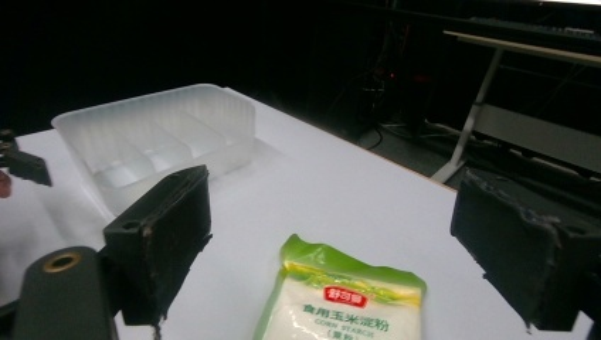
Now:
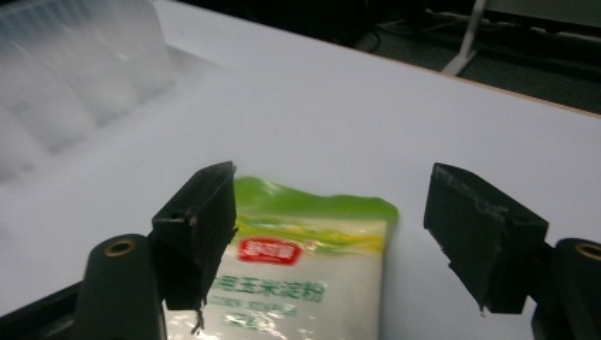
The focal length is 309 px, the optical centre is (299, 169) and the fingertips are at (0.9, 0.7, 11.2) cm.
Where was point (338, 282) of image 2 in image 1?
[396, 322]
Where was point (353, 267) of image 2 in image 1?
[404, 313]
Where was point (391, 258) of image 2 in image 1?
[425, 314]
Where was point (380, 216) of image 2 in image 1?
[414, 284]
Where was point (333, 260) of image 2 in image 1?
[390, 308]
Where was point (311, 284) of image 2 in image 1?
[379, 320]
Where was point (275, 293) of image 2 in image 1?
[357, 323]
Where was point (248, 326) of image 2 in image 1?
out of view
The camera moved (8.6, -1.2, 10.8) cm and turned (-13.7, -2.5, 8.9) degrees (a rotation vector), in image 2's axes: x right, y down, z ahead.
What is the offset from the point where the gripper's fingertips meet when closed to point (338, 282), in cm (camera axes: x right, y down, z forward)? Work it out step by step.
Match in image 1: (396, 322)
Lens distortion: small
Corrected for the turn = (396, 322) rotated by (13.7, 2.5, -8.9) degrees = (419, 224)
Shift in x = 419 - 338 = 81 px
Pixels from centre = 419 - 299 = 120 px
Depth = (focal length * move right - pixels from centre * move ahead) / shift = (309 * 8.6 - 120 * 10.8) / 81 = (2657.4 - 1296) / 81 = 1361.4 / 81 = 16.8 cm
Right of the camera = (x - centre x) * depth / focal length = (338 - 299) * 16.8 / 309 = 2.1 cm
Down from the camera = (y - centre y) * depth / focal length = (282 - 169) * 16.8 / 309 = 6.1 cm
From the fingertips = (right, down, depth) - fingertips = (2.1, 6.1, 16.8) - (0.9, 0.7, 11.2) = (1.2, 5.4, 5.6) cm
Between the fingers? no
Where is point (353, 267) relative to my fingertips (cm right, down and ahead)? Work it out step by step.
Match in image 1: (404, 313)
Lens distortion: small
Corrected for the turn = (404, 313) rotated by (13.7, 2.5, -8.9) degrees = (426, 215)
Shift in x = 426 - 353 = 73 px
Pixels from centre = 426 - 299 = 127 px
Depth = (focal length * move right - pixels from centre * move ahead) / shift = (309 * 8.6 - 127 * 10.8) / 73 = (2657.4 - 1371.6) / 73 = 1285.8 / 73 = 17.6 cm
Right of the camera = (x - centre x) * depth / focal length = (353 - 299) * 17.6 / 309 = 3.1 cm
Down from the camera = (y - centre y) * depth / focal length = (267 - 169) * 17.6 / 309 = 5.6 cm
From the fingertips = (right, down, depth) - fingertips = (3.1, 5.6, 17.6) - (0.9, 0.7, 11.2) = (2.2, 4.9, 6.4) cm
Between the fingers? no
